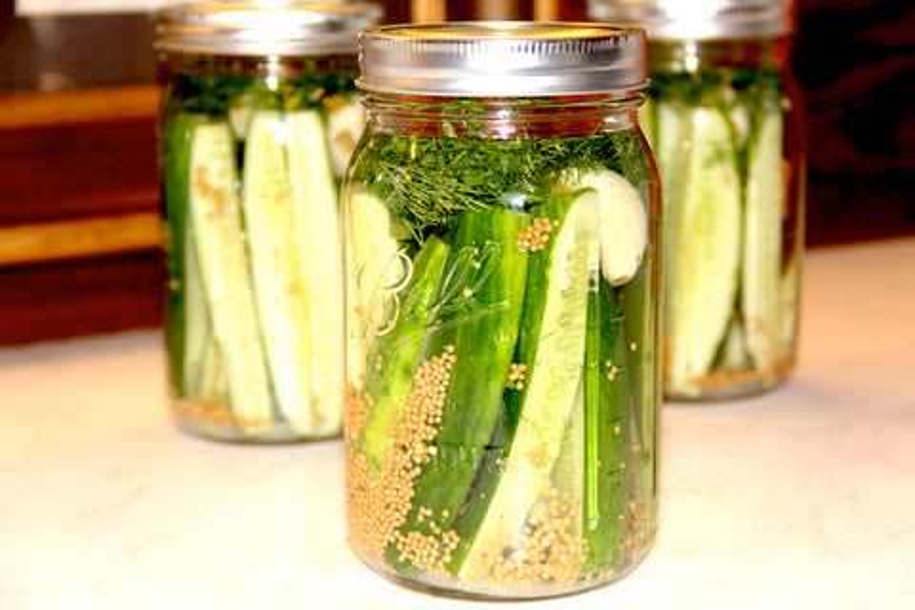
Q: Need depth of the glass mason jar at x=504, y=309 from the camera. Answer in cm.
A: 63.7 cm
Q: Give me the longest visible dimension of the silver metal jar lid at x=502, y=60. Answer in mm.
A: 86 mm
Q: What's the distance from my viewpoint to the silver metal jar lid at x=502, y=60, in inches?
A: 24.3 in
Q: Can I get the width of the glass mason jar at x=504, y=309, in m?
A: 0.095 m
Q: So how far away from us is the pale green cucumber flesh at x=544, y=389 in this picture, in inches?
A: 25.3 in
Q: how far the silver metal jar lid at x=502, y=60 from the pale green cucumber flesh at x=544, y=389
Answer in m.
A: 0.104 m
